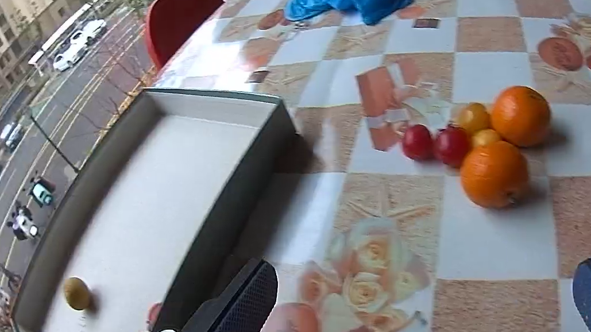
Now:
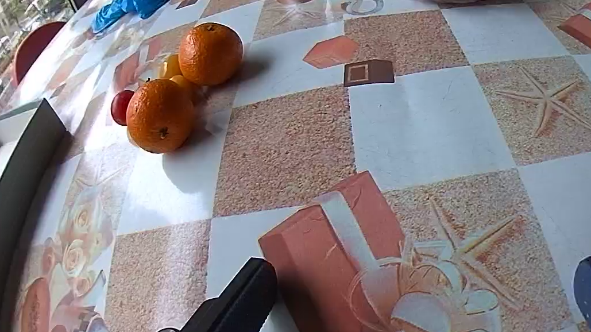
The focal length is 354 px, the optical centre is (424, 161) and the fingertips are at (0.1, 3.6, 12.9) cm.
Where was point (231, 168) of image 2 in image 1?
[567, 236]
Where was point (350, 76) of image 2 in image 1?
out of view
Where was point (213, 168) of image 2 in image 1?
[548, 232]
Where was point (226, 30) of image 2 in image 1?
[543, 100]
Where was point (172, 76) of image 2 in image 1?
[481, 128]
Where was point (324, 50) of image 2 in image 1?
out of view
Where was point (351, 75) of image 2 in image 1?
out of view
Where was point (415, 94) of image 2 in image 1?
out of view
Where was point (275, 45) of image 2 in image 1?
[564, 115]
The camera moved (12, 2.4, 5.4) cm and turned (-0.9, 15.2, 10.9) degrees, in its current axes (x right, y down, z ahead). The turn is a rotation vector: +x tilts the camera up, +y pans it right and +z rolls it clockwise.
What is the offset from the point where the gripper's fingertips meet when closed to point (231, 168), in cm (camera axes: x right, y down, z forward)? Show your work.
Same point in image 1: (567, 236)
Lens distortion: too large to triangulate
Depth by eye: about 14.1 cm
Right of the camera: about -8.6 cm
Down from the camera: about 0.3 cm
Offset = (right, down, depth) - fingertips = (-8.6, 0.3, 14.1) - (0.1, 3.6, 12.9) = (-8.7, -3.3, 1.2) cm
Between the fingers? no
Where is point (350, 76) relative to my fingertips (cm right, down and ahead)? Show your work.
Same point in image 1: out of view, so can't triangulate
Depth by eye: about 17.4 cm
Right of the camera: about -3.8 cm
Down from the camera: about -4.3 cm
Offset = (right, down, depth) - fingertips = (-3.8, -4.3, 17.4) - (0.1, 3.6, 12.9) = (-3.9, -7.9, 4.5) cm
Between the fingers? no
